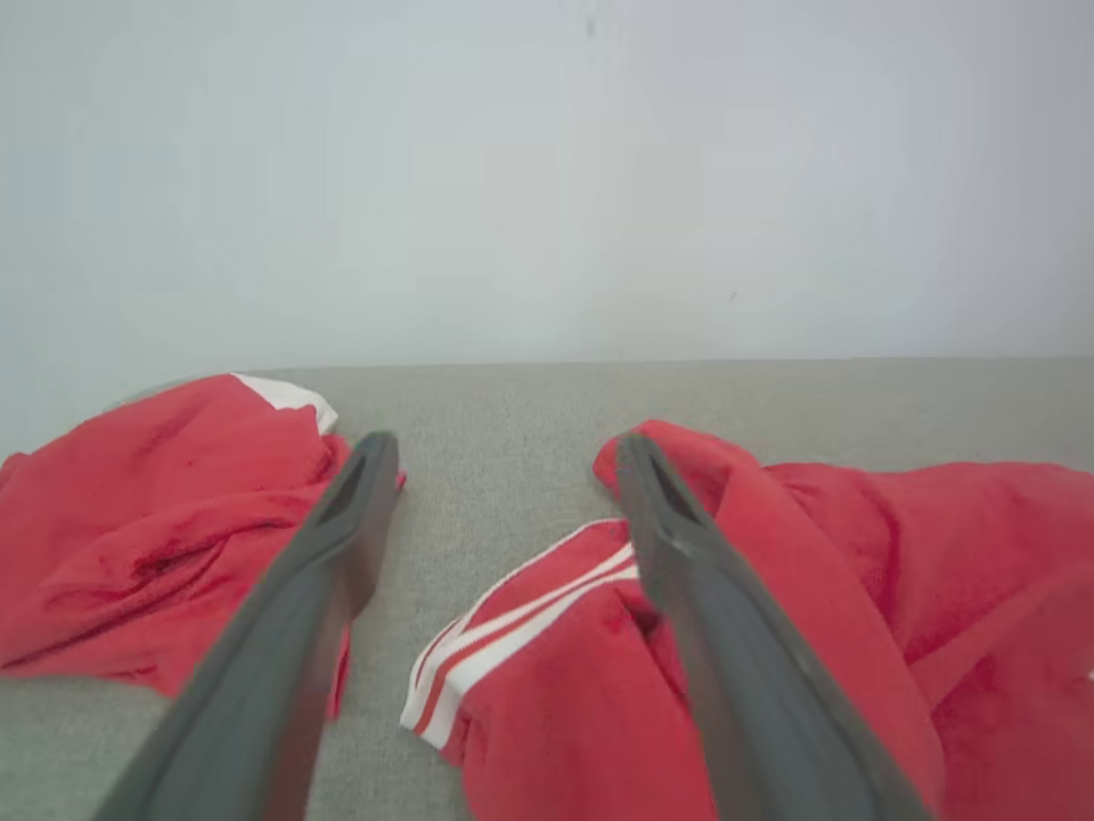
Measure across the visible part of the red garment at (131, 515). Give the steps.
Actual size ≈ 19.2 cm
Edge pixels: (17, 675), (232, 376)
Apparent size = √((232 - 17)² + (675 - 376)²) = 368 px
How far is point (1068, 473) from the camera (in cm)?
25.5
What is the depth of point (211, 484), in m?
0.270
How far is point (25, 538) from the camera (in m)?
0.245
